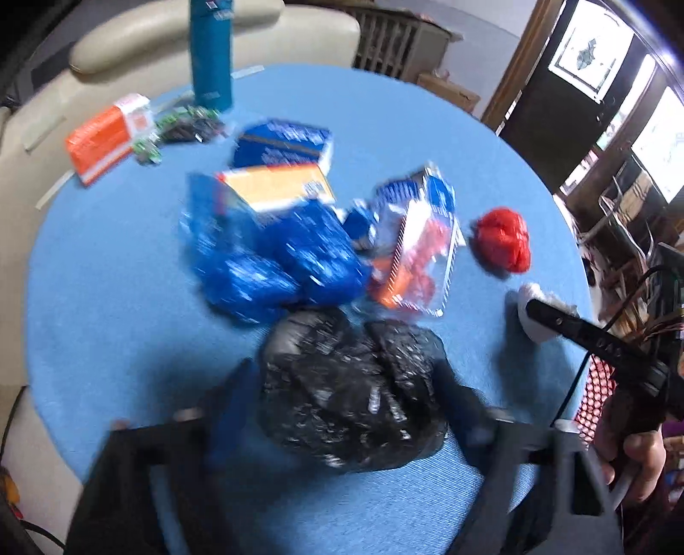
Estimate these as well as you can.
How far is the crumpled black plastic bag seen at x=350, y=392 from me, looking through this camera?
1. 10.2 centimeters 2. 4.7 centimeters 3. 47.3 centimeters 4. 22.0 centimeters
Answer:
1
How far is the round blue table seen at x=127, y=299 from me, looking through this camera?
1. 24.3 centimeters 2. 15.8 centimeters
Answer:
2
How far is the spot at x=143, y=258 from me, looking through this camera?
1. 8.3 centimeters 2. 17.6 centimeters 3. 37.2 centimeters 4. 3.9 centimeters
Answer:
2
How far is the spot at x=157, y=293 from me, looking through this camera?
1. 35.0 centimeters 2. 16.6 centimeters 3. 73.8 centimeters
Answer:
2
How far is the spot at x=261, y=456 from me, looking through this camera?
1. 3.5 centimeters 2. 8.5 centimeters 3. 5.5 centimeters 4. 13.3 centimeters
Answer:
4
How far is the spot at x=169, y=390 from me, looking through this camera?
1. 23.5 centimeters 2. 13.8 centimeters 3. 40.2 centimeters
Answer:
2
